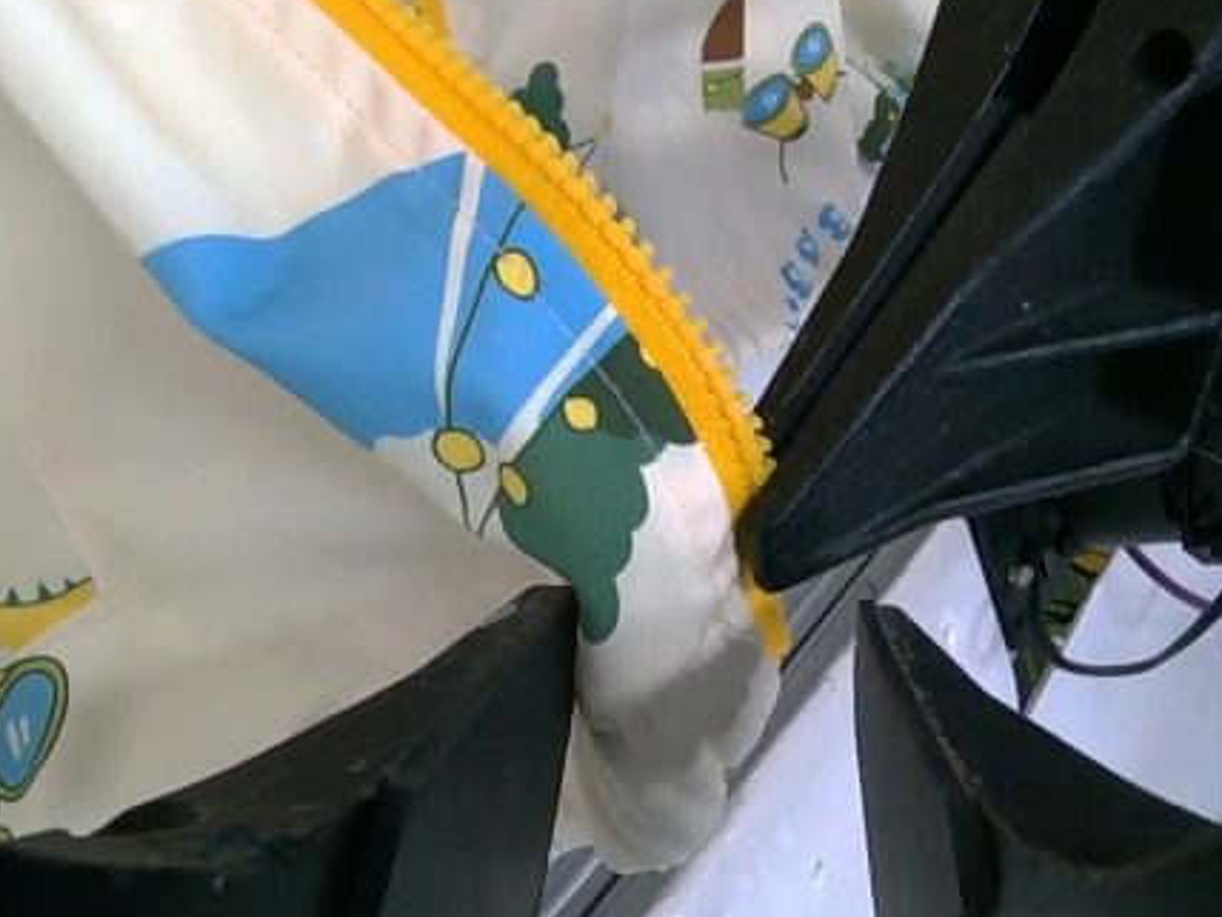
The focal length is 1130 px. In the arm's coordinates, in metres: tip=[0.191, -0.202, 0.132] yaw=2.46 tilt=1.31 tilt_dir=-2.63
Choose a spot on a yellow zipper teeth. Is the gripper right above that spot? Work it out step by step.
Yellow zipper teeth: pixel (472, 107)
Spot straight below the gripper: (708, 621)
Gap right in the image ≈ -0.047 m
Gap up in the image ≈ 0.051 m
Image right, in the arm's axes = (cos(yaw), sin(yaw)) = (cos(2.46), sin(2.46)) = (-0.777, 0.630)
Image up, in the arm's axes = (-sin(yaw), cos(yaw)) = (-0.630, -0.777)
Move = gap right × image right + gap up × image up = -0.047 × (-0.777, 0.630) + 0.051 × (-0.630, -0.777) = (0.004, -0.069) m
Goal = tip + move = (0.191, -0.202) + (0.004, -0.069) = (0.195, -0.271) m
Length of the move = √(0.004² + (-0.069)²) = 0.069 m
Lined up (within 0.02 m)? 0.069 ≥ 0.02, so no
